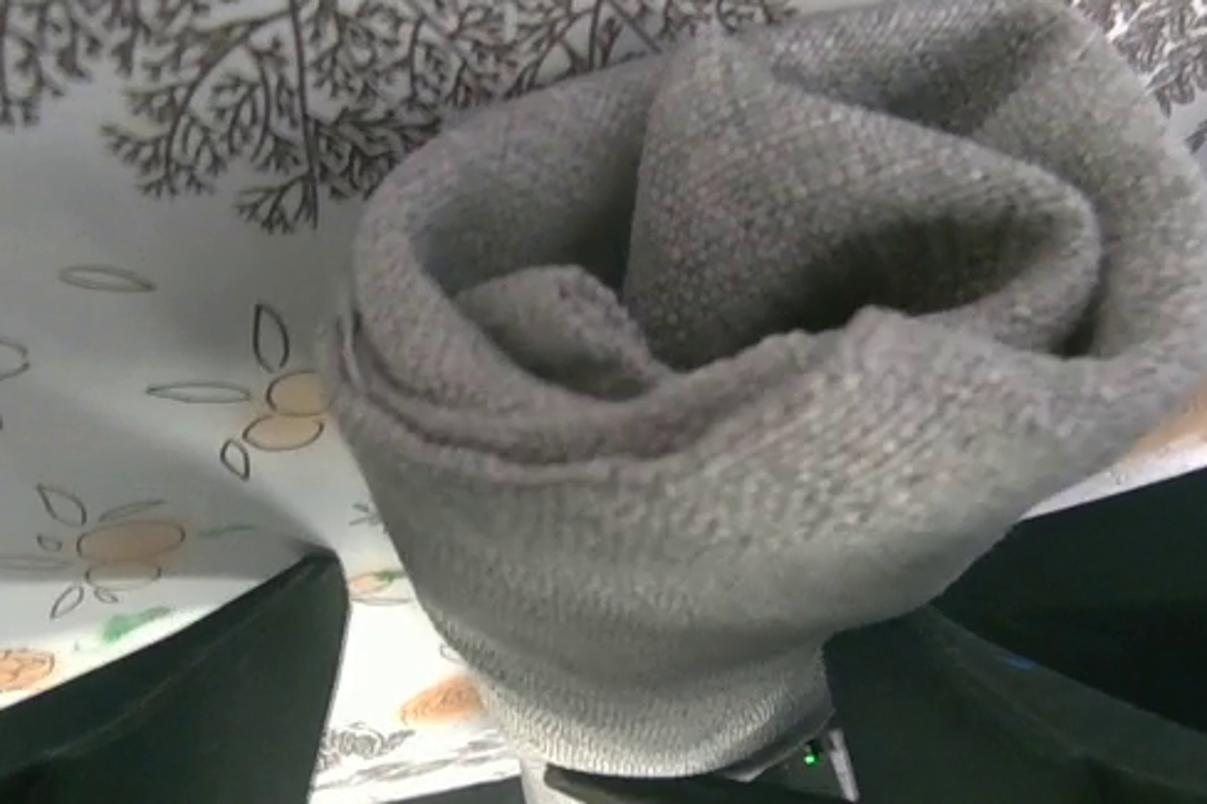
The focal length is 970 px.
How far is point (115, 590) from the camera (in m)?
0.134
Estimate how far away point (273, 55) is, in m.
0.071
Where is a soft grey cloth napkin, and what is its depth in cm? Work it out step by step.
Position in the image: (730, 330)
Opposite edges: (416, 584), (1126, 72)
Span in pixels = √((1126 − 416)² + (584 − 72)²) = 875 px
Physical span ≈ 8.4 cm
Depth = focal length × physical span ÷ span in pixels = 970 × 8.4 ÷ 875 = 9.3 cm
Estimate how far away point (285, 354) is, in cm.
10.1
